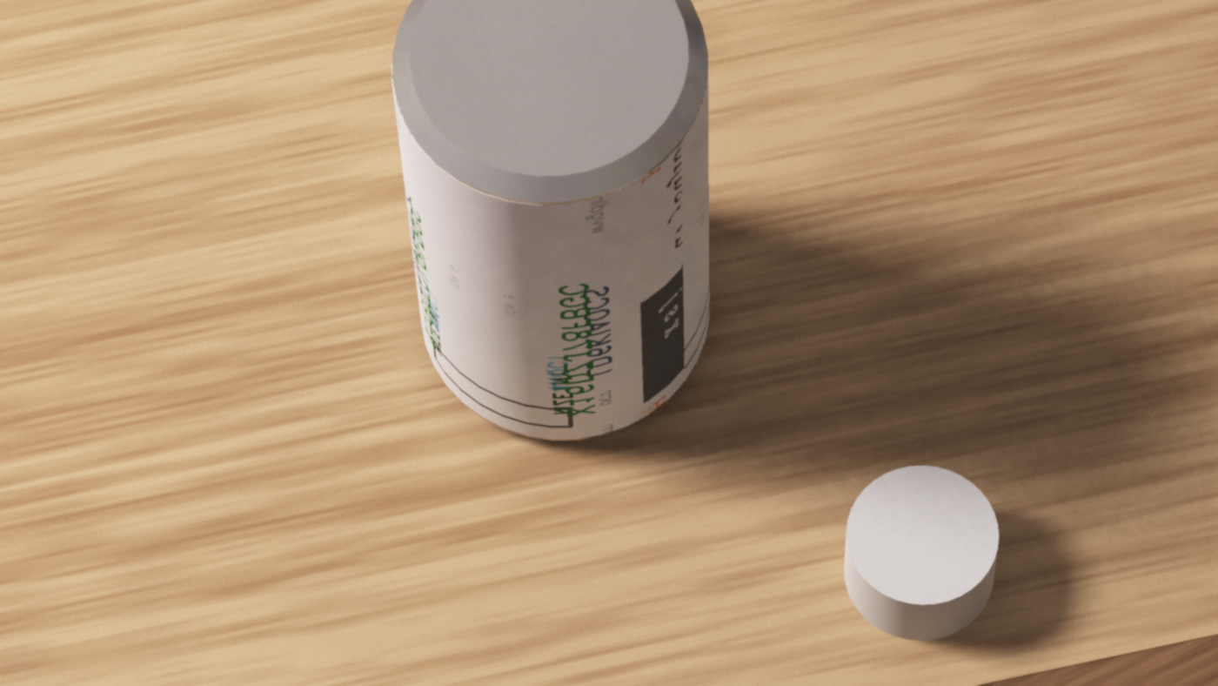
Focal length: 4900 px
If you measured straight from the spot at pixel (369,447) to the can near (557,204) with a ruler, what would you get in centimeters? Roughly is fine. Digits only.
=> 13
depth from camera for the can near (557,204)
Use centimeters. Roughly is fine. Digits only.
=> 101
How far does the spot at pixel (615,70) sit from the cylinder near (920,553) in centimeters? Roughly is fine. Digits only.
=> 14
